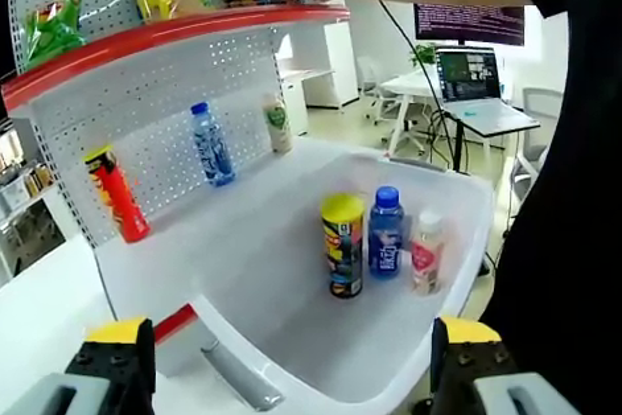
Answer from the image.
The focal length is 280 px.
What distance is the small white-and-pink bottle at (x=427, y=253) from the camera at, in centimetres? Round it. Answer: 42 cm.
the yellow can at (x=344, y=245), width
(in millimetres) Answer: 62 mm.
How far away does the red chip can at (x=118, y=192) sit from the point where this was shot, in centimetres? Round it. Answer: 48 cm.
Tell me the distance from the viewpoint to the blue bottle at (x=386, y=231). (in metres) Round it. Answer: 0.46 m.
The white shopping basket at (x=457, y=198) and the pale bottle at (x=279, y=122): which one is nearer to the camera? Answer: The white shopping basket.
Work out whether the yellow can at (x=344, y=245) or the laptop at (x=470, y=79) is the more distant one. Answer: The laptop.
